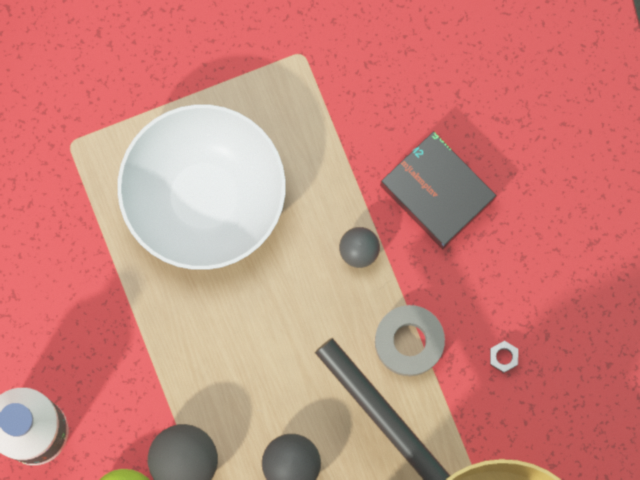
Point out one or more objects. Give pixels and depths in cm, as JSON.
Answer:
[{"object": "bowl", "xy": [201, 187], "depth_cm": 218.2}]

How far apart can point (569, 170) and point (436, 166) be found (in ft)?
0.442

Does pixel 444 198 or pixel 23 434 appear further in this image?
pixel 444 198

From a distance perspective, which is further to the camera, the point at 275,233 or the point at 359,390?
the point at 275,233

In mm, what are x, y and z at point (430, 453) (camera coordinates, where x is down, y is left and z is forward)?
(196, -101, 2052)

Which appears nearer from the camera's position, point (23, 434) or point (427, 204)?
point (23, 434)

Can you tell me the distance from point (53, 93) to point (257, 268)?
0.873 feet

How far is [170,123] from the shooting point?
2.158m

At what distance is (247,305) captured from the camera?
2.168 metres

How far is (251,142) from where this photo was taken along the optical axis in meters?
2.164

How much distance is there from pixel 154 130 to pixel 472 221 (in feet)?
1.054

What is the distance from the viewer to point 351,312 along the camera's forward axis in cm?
216.7

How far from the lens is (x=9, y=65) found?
2.206m

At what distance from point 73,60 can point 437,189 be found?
38.2 cm

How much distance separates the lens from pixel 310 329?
85.22 inches

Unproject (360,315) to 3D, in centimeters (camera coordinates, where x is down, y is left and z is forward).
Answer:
(7.3, -3.9, 216.7)

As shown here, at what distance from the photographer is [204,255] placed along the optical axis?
2.153m

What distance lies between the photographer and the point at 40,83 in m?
2.203
